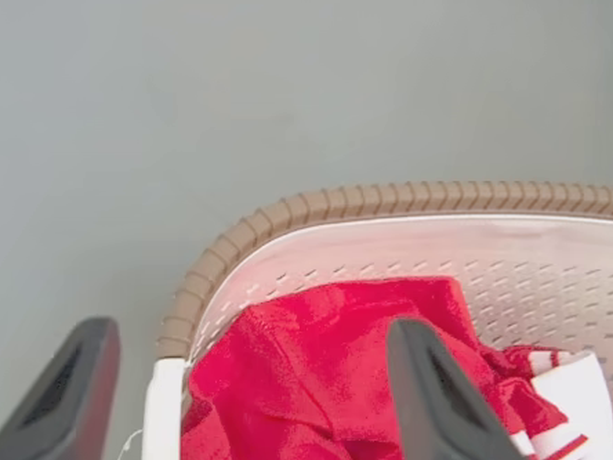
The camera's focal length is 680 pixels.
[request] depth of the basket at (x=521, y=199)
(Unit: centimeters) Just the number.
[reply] 25.1
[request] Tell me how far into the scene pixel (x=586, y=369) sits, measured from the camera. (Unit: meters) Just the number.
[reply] 0.297
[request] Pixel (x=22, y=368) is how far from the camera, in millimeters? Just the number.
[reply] 288
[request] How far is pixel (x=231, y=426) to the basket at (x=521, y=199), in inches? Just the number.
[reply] 5.1
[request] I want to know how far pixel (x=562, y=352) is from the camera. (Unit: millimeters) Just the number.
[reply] 307
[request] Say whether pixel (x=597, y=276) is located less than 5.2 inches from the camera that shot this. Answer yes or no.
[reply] No.
